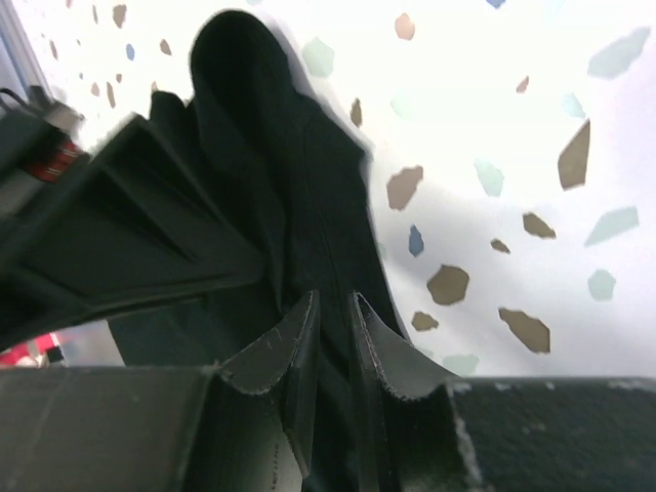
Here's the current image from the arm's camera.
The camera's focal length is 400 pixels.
The black cloth @ (x=279, y=166) is on the left or the right of the end effector?
Compared with the jaws, the black cloth @ (x=279, y=166) is off to the left.

How far in front of the tool tip does the black cloth @ (x=279, y=166) sit along the gripper's axis, ignoring sideways offset? Round it.
To be level with the black cloth @ (x=279, y=166), the gripper must still advance 0.07 meters.

